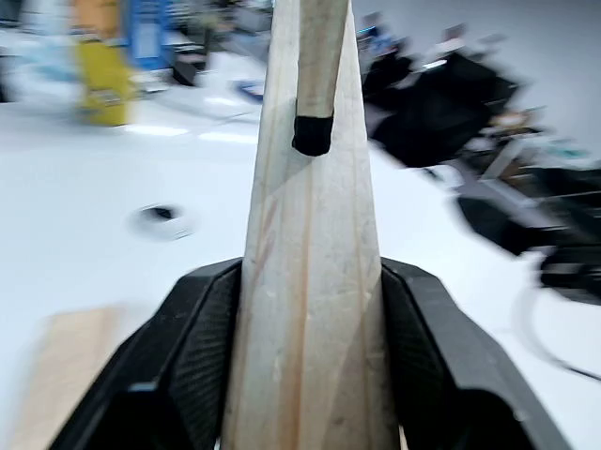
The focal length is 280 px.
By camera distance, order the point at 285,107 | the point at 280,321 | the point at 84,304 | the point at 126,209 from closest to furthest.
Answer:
the point at 280,321, the point at 285,107, the point at 84,304, the point at 126,209

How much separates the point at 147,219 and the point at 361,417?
28.8cm

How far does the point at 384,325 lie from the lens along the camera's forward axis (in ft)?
0.247

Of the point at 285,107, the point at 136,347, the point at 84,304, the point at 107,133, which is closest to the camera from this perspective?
the point at 136,347

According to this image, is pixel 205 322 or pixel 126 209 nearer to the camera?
pixel 205 322

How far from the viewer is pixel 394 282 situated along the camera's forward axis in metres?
0.073

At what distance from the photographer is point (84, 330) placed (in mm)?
170

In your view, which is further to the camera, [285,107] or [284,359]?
[285,107]

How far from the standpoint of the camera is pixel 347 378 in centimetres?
7.0

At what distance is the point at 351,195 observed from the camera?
91 millimetres

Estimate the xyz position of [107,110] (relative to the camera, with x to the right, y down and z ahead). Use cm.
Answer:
(-27.7, -18.8, 39.7)

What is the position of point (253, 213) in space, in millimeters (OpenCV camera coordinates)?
(-17, -10, 90)

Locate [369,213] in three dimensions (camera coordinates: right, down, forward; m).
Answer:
(0.020, -0.010, 0.090)

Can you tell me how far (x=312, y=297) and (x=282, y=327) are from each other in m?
0.011

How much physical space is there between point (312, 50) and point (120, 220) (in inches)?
10.80

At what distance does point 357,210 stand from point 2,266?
0.853 feet

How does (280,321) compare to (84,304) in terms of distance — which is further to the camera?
(84,304)

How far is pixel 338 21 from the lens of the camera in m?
0.065

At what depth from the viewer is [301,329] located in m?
0.074

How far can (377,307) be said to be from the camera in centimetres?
7.7

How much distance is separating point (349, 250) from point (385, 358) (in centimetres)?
3.0

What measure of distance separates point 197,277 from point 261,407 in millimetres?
35

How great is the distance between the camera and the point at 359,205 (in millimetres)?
90
